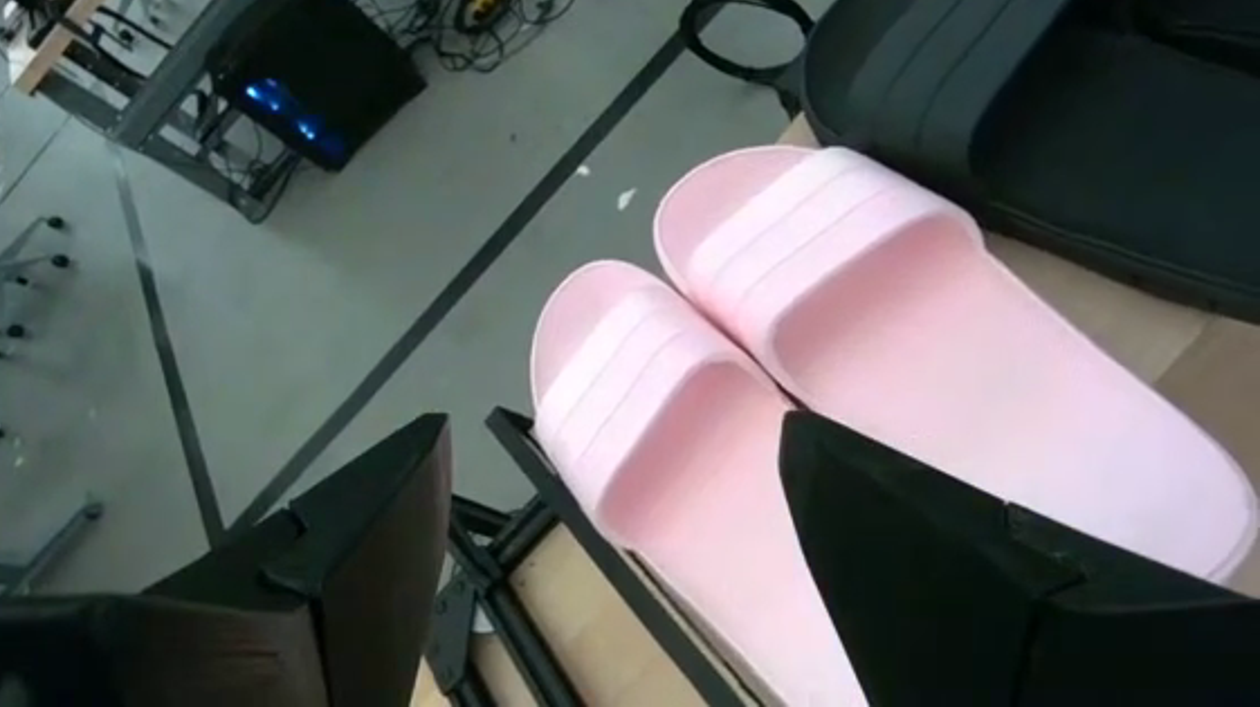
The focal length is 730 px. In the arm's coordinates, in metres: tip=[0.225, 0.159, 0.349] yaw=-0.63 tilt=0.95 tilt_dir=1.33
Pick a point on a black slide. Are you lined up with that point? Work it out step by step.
Black slide: pixel (987, 81)
Going straight down, the gripper lands at: (835, 592)
Offset right in the picture: about 0.094 m
Offset up in the picture: about 0.172 m
Picture right, in the arm's axes = (cos(yaw), sin(yaw)) = (cos(-0.63), sin(-0.63)) = (0.808, -0.589)
Picture up, in the arm's axes = (-sin(yaw), cos(yaw)) = (0.589, 0.808)
Move = offset right * picture right + offset up * picture up = 0.094 * (0.808, -0.589) + 0.172 * (0.589, 0.808) = (0.177, 0.084) m
New position = tip + move = (0.225, 0.159) + (0.177, 0.084) = (0.402, 0.243) m
Distance to move = sqrt(0.177^2 + 0.084^2) = 0.196 m
Lined up (within 0.02 m)? 0.196 >= 0.02, so no
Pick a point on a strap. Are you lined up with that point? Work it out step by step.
Strap: pixel (942, 63)
Going straight down, the gripper lands at: (835, 592)
Offset right in the picture: about 0.082 m
Offset up in the picture: about 0.191 m
Picture right, in the arm's axes = (cos(yaw), sin(yaw)) = (cos(-0.63), sin(-0.63)) = (0.808, -0.589)
Picture up, in the arm's axes = (-sin(yaw), cos(yaw)) = (0.589, 0.808)
Move = offset right * picture right + offset up * picture up = 0.082 * (0.808, -0.589) + 0.191 * (0.589, 0.808) = (0.179, 0.106) m
New position = tip + move = (0.225, 0.159) + (0.179, 0.106) = (0.404, 0.265) m
Distance to move = sqrt(0.179^2 + 0.106^2) = 0.208 m
Lined up (within 0.02 m)? 0.208 >= 0.02, so no
